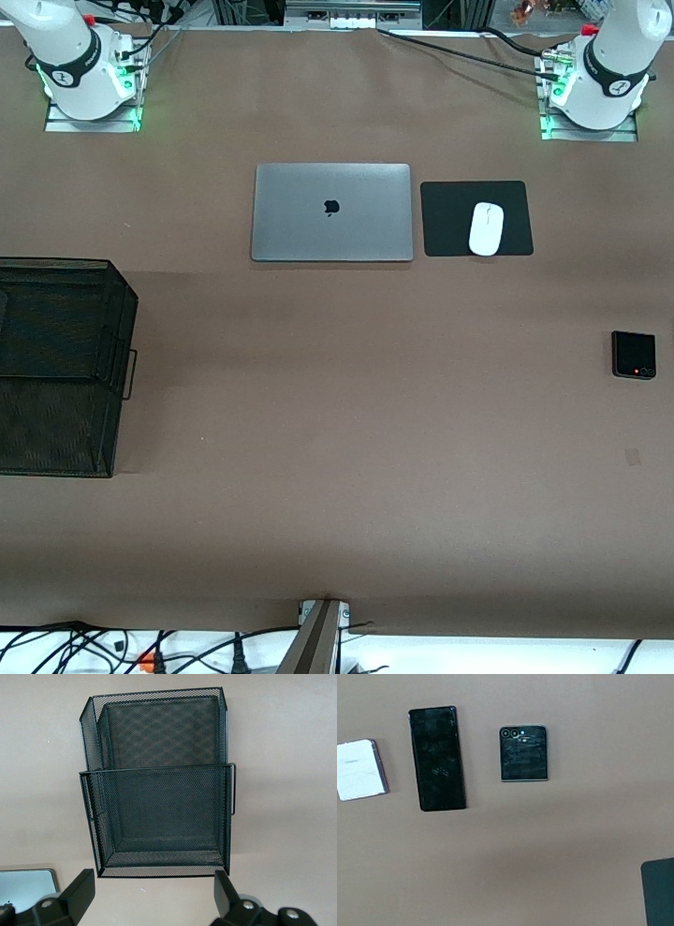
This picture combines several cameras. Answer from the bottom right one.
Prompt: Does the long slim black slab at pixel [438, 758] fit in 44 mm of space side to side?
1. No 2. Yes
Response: 1

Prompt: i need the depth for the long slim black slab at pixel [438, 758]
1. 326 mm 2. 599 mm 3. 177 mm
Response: 2

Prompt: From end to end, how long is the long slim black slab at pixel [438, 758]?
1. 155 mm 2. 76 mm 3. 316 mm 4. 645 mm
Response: 1

